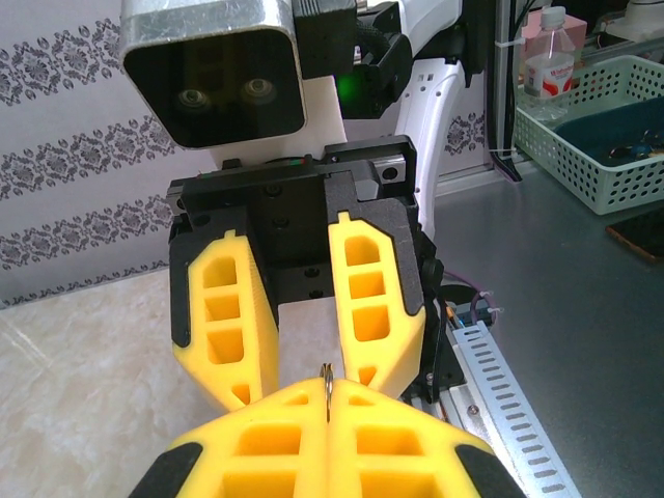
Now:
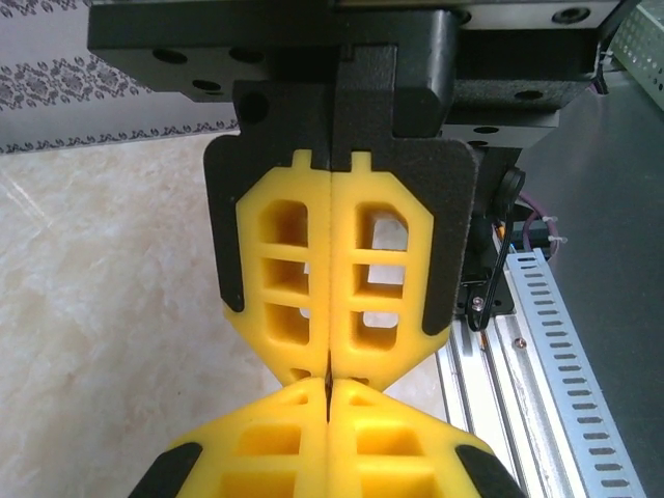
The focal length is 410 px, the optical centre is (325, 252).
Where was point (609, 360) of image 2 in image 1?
[555, 413]
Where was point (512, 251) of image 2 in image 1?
[458, 327]
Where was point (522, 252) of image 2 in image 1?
[467, 327]
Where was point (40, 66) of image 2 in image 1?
[44, 228]
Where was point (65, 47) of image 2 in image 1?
[65, 210]
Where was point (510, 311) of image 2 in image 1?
[462, 381]
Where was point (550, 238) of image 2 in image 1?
[489, 310]
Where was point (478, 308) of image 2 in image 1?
[431, 382]
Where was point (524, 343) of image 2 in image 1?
[477, 409]
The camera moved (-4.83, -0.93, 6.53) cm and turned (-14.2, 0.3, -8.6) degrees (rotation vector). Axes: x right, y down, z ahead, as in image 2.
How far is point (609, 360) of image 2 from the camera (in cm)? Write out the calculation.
In image 1: (555, 413)
Lens distortion: small
With the camera's turn undone = (555, 413) rotated by (14.2, -0.3, 8.6) degrees = (519, 333)
Parallax in x = 519 - 609 = -90 px
Pixels from centre = 519 - 325 = 194 px
Depth = (focal length * move right - pixels from centre * move ahead) / parallax = (410 * (-4.83) - 194 * 6.53) / (-90) = (-1980.3 - 1266.82) / (-90) = -3247.12 / (-90) = 36.1 cm
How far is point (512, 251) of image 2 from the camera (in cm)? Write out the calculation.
In image 1: (458, 327)
Lens distortion: small
With the camera's turn undone = (458, 327) rotated by (14.2, -0.3, 8.6) degrees = (448, 243)
Parallax in x = 448 - 512 = -64 px
Pixels from centre = 448 - 325 = 123 px
Depth = (focal length * move right - pixels from centre * move ahead) / parallax = (410 * (-4.83) - 123 * 6.53) / (-64) = (-1980.3 - 803.19) / (-64) = -2783.49 / (-64) = 43.5 cm
